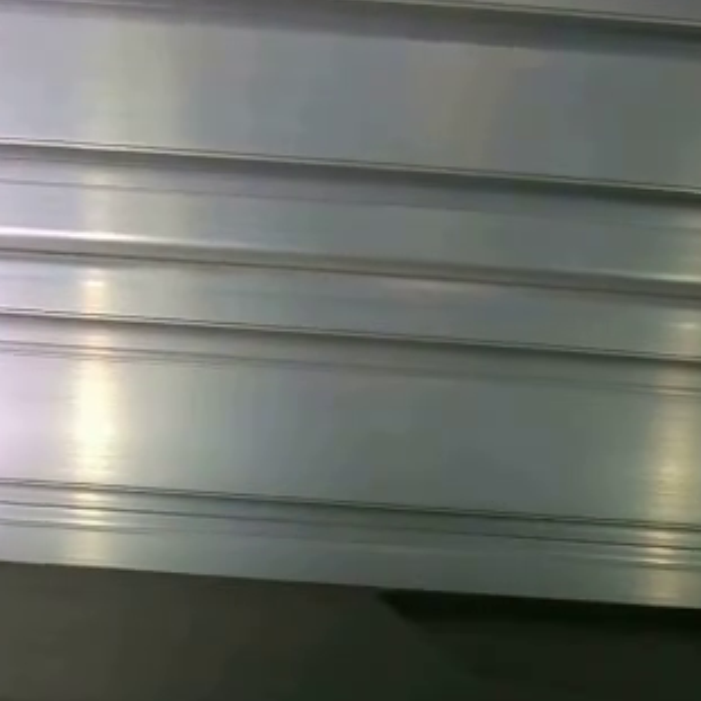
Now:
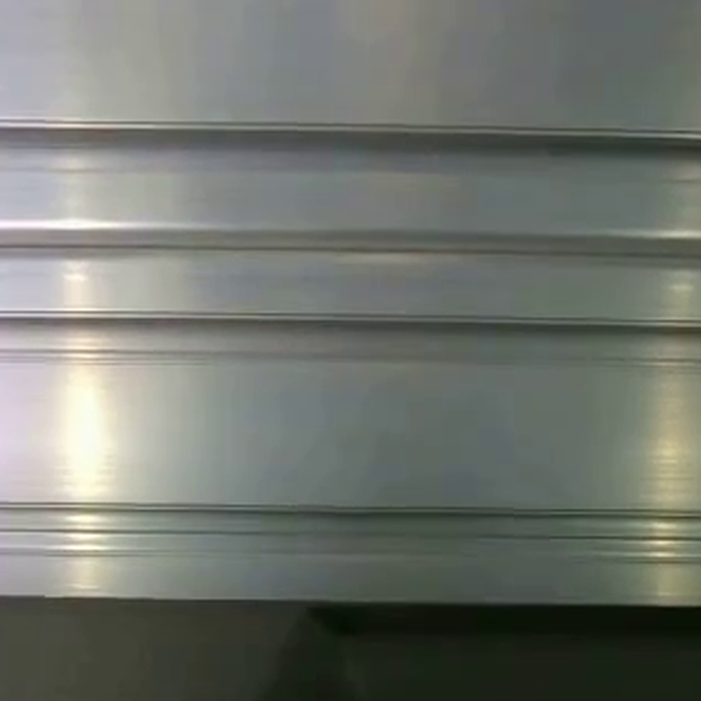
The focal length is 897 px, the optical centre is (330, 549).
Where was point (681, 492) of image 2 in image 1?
[688, 509]
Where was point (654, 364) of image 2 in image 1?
[671, 394]
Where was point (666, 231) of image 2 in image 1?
[689, 278]
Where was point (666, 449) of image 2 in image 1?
[676, 470]
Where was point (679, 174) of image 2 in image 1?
out of view
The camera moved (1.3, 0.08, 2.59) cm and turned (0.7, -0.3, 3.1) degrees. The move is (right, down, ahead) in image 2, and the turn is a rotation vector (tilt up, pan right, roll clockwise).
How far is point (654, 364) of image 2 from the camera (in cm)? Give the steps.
Match in image 1: (671, 394)
Lens distortion: small
Corrected for the turn = (671, 394) rotated by (-0.7, 0.3, -3.1) degrees = (667, 387)
Parallax in y = 387 - 364 = 23 px
Pixels from centre = 387 - 549 = -162 px
Depth = (focal length × move down - pixels from centre × move ahead) / parallax = (897 × 0.08 - (-162) × 2.59) / 23 = (71.76 - (-419.58)) / 23 = 491.34 / 23 = 21.4 cm
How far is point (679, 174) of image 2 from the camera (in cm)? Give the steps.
Match in image 1: out of view, so can't triangulate
Estimated depth ≈ 19.2 cm
